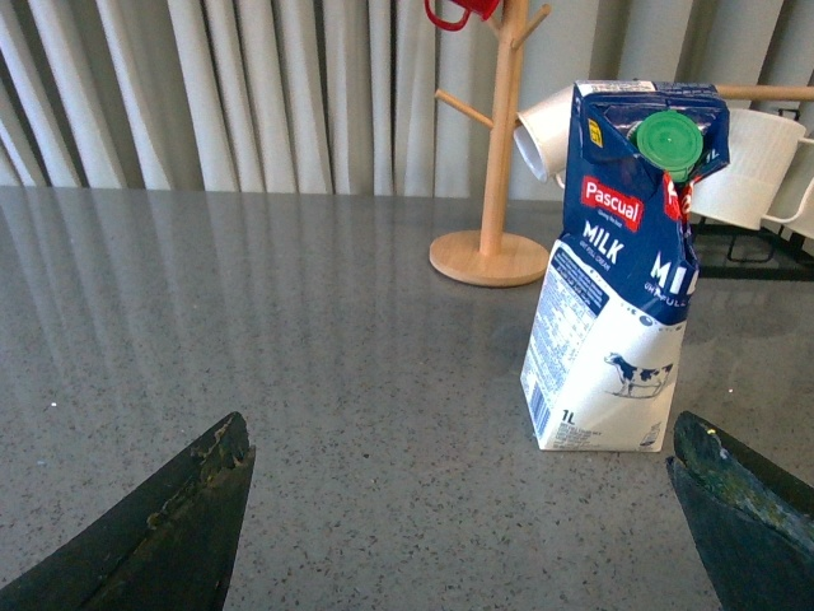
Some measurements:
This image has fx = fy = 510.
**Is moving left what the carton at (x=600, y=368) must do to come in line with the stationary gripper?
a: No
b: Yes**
b

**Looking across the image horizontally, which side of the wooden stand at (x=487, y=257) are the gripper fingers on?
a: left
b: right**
a

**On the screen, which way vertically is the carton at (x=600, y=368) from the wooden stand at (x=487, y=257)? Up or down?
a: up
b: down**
b

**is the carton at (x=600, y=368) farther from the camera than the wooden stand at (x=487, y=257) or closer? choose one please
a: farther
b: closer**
b

